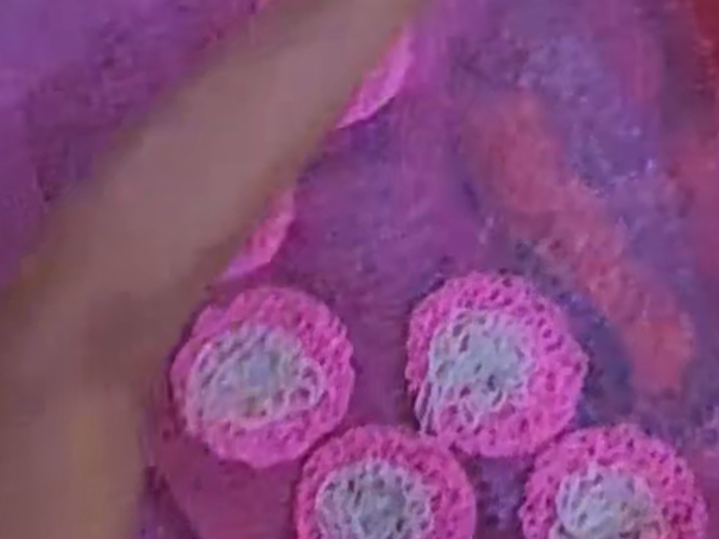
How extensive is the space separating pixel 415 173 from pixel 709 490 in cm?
19.7

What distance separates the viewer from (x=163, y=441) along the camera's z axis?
497mm

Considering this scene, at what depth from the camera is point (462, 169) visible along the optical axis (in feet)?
1.672

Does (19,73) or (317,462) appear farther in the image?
(19,73)

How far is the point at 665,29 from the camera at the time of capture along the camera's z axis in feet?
1.660

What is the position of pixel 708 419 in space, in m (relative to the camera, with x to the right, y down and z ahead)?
(0.156, 0.068, 0.480)

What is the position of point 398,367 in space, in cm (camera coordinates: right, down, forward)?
(1.8, 4.5, 49.4)

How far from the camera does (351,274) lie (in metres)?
0.505

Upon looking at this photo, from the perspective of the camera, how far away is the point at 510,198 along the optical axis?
1.655 ft

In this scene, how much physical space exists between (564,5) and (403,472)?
0.231 metres

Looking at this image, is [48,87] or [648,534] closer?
[648,534]

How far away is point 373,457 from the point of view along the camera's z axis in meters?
0.490

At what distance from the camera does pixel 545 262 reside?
1.636ft

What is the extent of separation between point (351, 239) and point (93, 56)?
160mm

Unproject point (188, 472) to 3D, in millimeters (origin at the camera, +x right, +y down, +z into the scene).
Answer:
(-77, 92, 499)

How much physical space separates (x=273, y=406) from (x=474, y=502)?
0.328 ft

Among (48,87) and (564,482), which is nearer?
(564,482)

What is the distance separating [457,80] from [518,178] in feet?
0.180

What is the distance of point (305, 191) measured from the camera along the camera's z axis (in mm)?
511

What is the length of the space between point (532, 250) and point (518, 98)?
2.84 inches

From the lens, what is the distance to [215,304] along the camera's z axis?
1.660ft
